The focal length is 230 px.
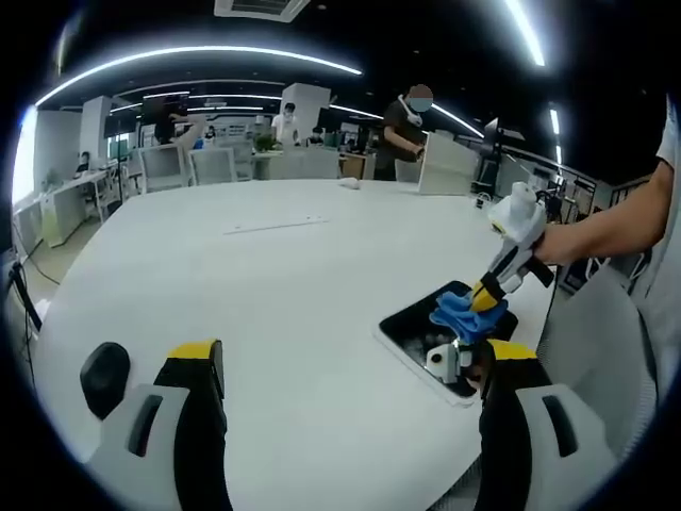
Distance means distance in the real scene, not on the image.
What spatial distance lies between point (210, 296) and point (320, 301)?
0.574 feet

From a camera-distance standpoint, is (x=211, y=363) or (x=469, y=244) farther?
(x=469, y=244)

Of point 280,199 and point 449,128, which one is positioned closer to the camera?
point 280,199

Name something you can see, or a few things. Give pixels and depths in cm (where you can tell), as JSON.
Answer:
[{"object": "mirror", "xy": [410, 332]}, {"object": "blue cloth", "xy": [460, 312], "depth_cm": 30.5}]

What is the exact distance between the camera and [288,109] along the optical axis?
10.545 feet

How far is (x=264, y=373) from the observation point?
20.6 centimetres

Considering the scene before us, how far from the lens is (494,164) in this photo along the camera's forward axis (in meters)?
2.189

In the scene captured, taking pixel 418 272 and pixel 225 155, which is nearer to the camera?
pixel 418 272

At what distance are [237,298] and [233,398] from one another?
0.166m

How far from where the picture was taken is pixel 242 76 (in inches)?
132.44

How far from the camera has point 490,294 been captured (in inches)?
11.07

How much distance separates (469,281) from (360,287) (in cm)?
26.1

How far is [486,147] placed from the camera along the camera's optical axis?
2.141 metres

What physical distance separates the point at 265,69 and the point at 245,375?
5.330m

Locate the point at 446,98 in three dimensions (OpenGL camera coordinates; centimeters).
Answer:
(210.9, 333.7, -373.4)

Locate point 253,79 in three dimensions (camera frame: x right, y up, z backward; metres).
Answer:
(-2.126, 3.841, -3.582)

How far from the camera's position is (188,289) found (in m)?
0.295

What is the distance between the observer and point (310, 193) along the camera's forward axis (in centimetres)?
102.6
